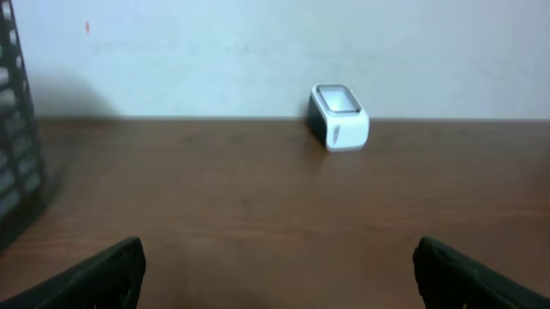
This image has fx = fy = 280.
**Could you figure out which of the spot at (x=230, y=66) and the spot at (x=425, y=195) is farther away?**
the spot at (x=230, y=66)

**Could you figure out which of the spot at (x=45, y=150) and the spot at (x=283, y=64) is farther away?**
the spot at (x=283, y=64)

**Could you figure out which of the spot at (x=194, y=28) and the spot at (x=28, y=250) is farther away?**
the spot at (x=194, y=28)

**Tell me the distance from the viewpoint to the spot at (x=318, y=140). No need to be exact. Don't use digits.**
fifty-six centimetres

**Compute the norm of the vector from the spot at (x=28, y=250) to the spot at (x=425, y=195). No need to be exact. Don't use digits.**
fifty-one centimetres

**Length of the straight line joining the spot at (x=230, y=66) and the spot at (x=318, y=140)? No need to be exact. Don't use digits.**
twenty-three centimetres

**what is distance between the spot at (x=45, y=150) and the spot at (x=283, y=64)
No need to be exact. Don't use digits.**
forty-five centimetres

